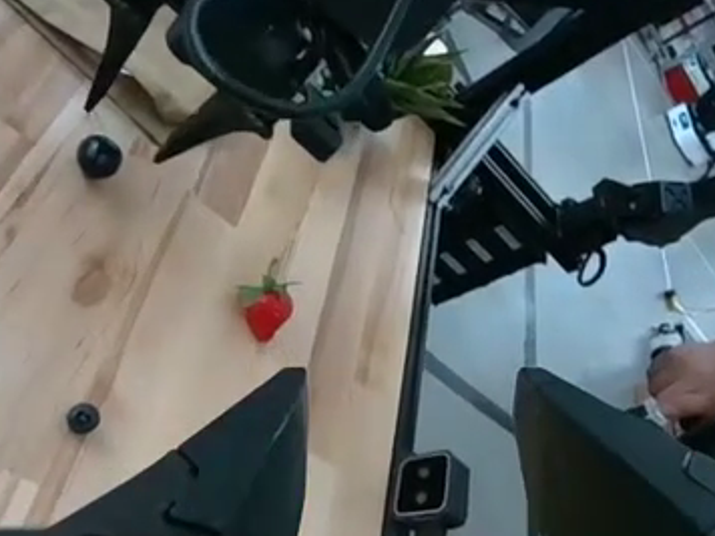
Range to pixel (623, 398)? roughly 346.6 centimeters
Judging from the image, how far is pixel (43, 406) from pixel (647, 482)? roughly 32.2 centimeters
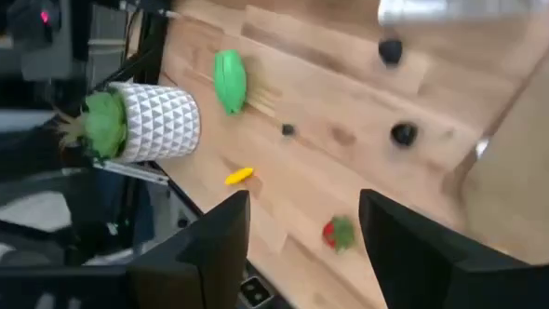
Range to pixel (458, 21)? roughly 26.0 centimeters
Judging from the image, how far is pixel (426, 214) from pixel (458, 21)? roughly 18.1 centimeters
